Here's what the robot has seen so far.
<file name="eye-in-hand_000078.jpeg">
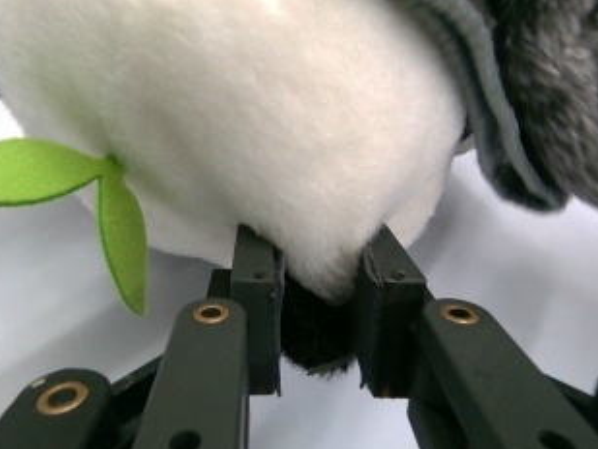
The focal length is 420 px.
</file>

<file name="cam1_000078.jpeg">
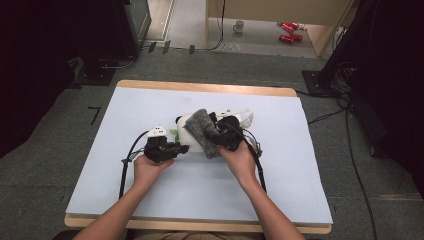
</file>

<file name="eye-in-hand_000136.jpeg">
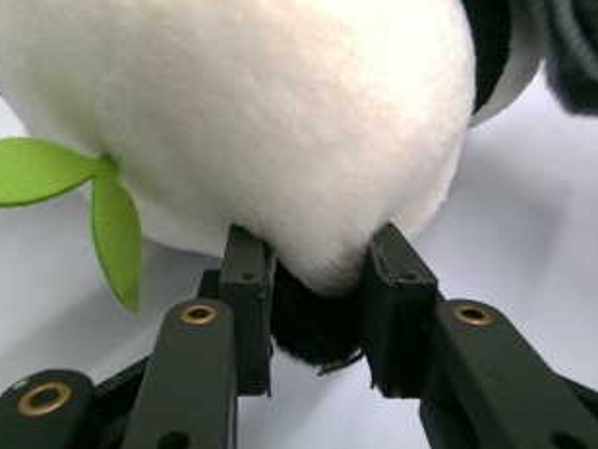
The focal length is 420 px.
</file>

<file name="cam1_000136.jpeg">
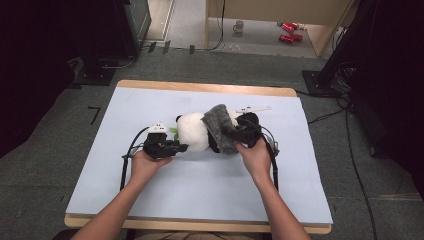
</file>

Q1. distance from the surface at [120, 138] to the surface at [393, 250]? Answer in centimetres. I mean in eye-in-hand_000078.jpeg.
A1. 6.2 cm

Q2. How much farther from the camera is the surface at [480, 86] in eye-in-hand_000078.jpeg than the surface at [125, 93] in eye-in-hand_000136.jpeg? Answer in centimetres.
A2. 2.7 cm

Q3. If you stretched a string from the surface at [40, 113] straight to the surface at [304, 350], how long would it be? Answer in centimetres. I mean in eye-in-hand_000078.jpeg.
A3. 8.1 cm

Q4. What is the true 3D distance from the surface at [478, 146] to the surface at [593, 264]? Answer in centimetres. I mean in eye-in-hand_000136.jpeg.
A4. 9.3 cm

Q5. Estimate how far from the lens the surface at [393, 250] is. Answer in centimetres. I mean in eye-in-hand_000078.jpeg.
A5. 8.6 cm

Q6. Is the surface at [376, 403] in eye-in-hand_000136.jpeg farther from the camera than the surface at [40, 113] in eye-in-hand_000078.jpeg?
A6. yes

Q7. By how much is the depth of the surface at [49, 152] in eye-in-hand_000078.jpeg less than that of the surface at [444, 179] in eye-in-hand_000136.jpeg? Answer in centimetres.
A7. 2.5 cm

